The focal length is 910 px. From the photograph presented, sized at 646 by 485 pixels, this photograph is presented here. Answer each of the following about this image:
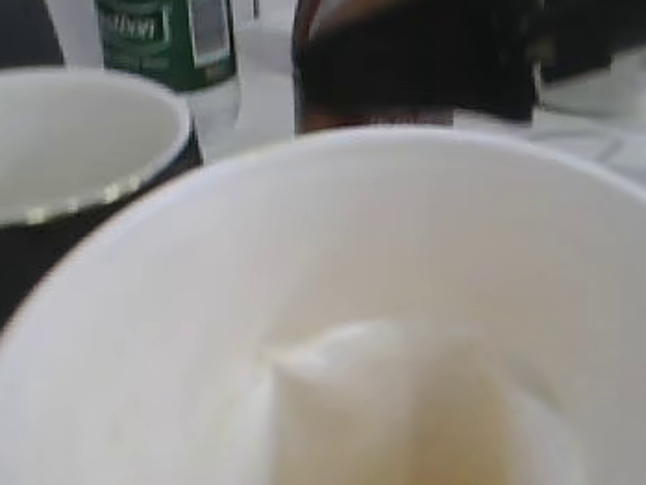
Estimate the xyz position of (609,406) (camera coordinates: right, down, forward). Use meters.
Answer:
(0.031, 0.018, 0.098)

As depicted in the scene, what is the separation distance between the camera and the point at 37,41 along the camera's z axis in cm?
34.6

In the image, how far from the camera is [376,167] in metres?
0.104

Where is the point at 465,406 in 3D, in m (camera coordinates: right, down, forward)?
(0.018, 0.020, 0.111)

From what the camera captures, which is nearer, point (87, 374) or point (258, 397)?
point (87, 374)

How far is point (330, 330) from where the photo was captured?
0.365 ft

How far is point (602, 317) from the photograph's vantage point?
9.8cm

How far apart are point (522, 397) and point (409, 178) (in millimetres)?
29

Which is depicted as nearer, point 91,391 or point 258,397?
point 91,391

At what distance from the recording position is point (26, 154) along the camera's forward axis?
0.769 feet

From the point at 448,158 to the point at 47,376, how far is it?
0.049m

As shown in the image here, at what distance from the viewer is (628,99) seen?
15.91 inches

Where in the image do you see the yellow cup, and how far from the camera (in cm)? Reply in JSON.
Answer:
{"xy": [406, 402], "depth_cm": 11.3}

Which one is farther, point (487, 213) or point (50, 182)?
point (50, 182)

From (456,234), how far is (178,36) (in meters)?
0.288

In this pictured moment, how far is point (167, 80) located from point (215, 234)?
290 millimetres

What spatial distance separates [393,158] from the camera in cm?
10.4

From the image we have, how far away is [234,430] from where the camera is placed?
4.23 inches
